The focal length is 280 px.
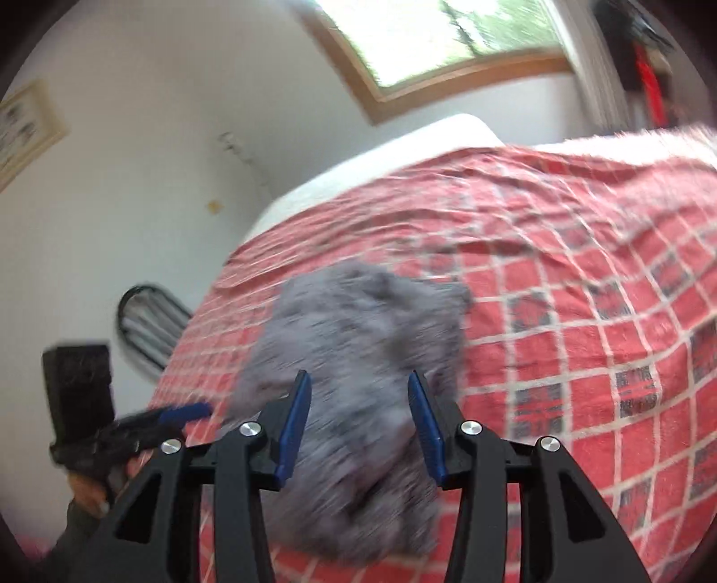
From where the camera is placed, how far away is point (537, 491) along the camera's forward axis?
51 millimetres

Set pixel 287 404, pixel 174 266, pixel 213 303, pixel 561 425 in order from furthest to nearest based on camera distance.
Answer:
pixel 174 266 > pixel 213 303 > pixel 561 425 > pixel 287 404

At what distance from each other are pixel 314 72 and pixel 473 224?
1.607m

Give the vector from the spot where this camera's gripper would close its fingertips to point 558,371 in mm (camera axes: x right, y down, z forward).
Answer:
(159, 17, 43)

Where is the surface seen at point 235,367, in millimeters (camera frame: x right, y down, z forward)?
(-208, 107, 427)

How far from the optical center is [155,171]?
110.2 cm

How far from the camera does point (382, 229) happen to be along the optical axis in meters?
0.456

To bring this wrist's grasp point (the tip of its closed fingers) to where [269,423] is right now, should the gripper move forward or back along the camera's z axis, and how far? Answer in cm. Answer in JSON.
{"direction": "back", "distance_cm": 4.6}

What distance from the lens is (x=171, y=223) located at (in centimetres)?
120.7

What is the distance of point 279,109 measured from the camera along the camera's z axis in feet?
4.505

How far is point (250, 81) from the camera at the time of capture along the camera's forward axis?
122.0cm

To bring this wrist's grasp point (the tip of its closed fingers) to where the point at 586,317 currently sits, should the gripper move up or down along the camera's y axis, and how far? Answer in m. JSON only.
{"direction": "up", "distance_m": 0.026}

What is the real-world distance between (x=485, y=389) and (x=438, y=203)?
0.326 m

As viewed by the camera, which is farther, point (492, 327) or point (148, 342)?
point (148, 342)

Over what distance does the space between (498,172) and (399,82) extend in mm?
1431

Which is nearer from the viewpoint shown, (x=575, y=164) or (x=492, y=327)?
(x=492, y=327)

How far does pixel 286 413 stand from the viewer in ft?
0.294

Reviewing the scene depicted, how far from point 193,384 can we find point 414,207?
54.7 cm

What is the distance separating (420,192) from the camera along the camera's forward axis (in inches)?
18.88

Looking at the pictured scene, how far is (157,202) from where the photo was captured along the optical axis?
1.130 meters

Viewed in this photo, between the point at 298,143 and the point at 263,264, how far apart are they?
1306 mm

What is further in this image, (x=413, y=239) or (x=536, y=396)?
(x=413, y=239)

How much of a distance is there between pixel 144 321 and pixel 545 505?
4.636 feet

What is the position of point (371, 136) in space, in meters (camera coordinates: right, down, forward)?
(0.083, -1.054, 1.492)

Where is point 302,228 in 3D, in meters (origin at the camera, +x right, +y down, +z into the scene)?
(-0.144, -0.199, 0.683)

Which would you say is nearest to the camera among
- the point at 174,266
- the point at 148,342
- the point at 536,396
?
the point at 536,396

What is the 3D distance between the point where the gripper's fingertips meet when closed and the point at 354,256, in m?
0.338
